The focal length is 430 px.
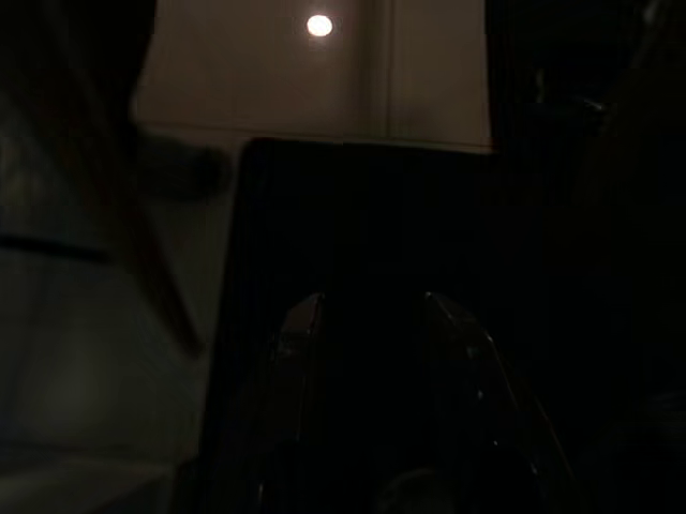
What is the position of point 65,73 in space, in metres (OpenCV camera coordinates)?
(-0.153, -0.102, 0.236)

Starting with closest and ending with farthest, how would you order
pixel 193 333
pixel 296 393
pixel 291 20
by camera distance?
pixel 296 393 → pixel 193 333 → pixel 291 20

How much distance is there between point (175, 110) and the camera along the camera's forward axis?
86.7 cm

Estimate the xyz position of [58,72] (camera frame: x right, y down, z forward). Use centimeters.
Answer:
(-15.4, -10.1, 23.2)

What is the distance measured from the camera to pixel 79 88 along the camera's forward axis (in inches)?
9.83

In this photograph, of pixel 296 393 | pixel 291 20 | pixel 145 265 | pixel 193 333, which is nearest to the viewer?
pixel 296 393

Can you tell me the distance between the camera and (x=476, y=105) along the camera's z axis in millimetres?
884

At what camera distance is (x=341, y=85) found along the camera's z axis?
35.28 inches

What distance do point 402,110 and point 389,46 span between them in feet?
0.54

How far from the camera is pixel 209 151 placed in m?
0.82

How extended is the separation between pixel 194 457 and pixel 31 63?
0.59m

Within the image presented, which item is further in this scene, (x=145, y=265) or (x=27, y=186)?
(x=27, y=186)

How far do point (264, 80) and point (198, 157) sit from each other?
23.7 centimetres

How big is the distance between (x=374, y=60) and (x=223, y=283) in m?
0.56

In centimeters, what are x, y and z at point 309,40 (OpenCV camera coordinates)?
(-7.4, -47.3, 93.2)

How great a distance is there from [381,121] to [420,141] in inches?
3.55

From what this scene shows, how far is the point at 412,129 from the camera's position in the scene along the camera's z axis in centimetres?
86.6

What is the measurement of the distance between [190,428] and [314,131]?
0.58m

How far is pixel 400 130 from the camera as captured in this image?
86.5 centimetres

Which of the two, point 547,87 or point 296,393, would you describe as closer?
point 296,393

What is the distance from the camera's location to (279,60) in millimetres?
912

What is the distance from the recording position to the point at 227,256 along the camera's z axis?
2.506 ft

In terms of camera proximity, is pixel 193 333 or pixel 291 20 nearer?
pixel 193 333
